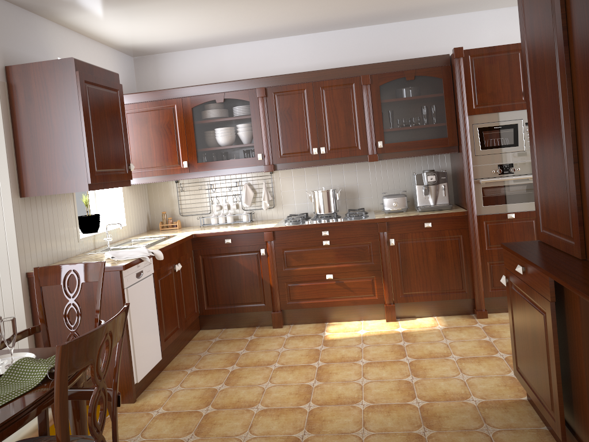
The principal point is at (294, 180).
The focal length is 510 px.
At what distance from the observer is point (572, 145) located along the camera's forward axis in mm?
2003

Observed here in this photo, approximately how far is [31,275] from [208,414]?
132 cm

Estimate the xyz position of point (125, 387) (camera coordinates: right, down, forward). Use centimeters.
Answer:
(-99, 120, 296)

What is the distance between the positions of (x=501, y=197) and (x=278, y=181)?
189cm

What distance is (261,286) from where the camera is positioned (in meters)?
4.12

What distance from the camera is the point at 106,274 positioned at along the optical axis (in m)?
2.95

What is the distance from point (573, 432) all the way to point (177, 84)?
3977 millimetres

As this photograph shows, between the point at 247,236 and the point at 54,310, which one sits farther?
the point at 247,236

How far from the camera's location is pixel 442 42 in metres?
4.41

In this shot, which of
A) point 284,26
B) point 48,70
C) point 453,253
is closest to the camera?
point 48,70

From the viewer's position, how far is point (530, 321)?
2195mm

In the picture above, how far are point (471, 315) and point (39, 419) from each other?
10.5 ft

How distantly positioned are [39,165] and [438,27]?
3331mm

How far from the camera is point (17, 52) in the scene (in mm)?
3126

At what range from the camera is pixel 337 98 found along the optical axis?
409 centimetres

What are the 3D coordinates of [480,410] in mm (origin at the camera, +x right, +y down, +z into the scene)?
(912, 1128, 2492)

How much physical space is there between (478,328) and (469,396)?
1.06 meters

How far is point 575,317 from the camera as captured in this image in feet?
6.12

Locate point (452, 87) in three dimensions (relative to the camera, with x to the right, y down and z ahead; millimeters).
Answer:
(1234, -727, 3973)

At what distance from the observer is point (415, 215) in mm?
3895

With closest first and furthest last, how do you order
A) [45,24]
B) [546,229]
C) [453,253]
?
[546,229]
[45,24]
[453,253]

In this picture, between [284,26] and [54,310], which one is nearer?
[54,310]

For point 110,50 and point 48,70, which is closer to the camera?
point 48,70
